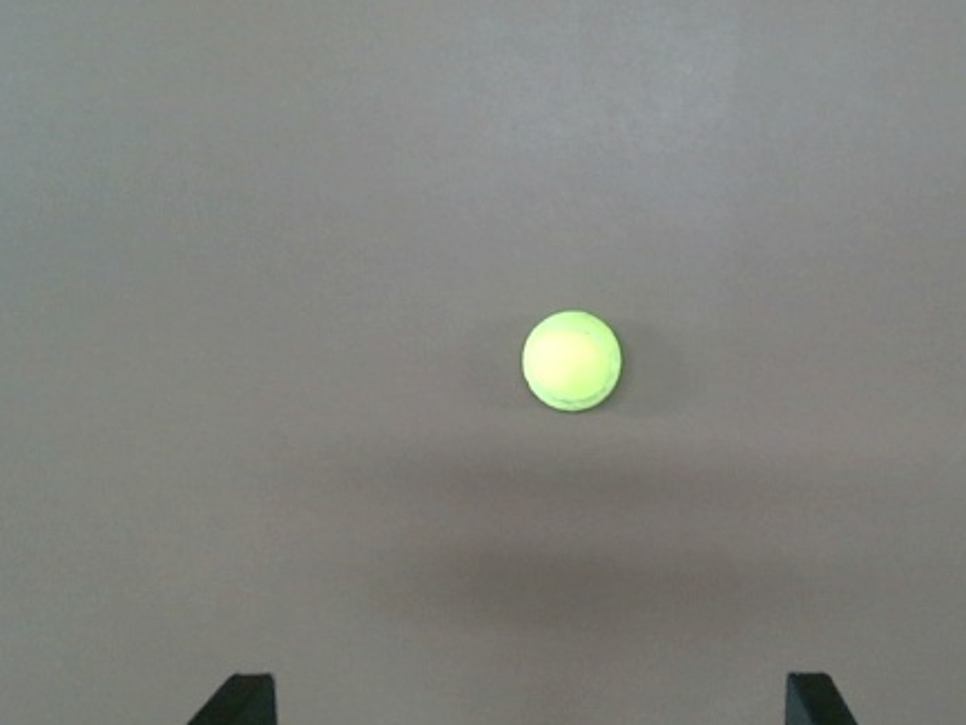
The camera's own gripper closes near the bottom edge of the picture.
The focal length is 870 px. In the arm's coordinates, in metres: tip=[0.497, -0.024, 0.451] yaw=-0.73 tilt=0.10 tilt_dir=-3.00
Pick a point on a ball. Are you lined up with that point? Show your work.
Ball: pixel (572, 362)
Spot straight below the gripper: (614, 354)
Error right in the image ~ -0.028 m
Error up in the image ~ -0.002 m
Image right, in the arm's axes = (cos(yaw), sin(yaw)) = (cos(-0.73), sin(-0.73)) = (0.745, -0.667)
Image up, in the arm's axes = (-sin(yaw), cos(yaw)) = (0.667, 0.745)
Move = error right * image right + error up * image up = -0.028 * (0.745, -0.667) + (-0.002) * (0.667, 0.745) = (-0.022, 0.017) m
Goal = tip + move = (0.497, -0.024) + (-0.022, 0.017) = (0.475, -0.007) m
Length of the move = sqrt((-0.022)**2 + 0.017**2) = 0.028 m
Lined up (within 0.02 m)? 0.028 >= 0.02, so no
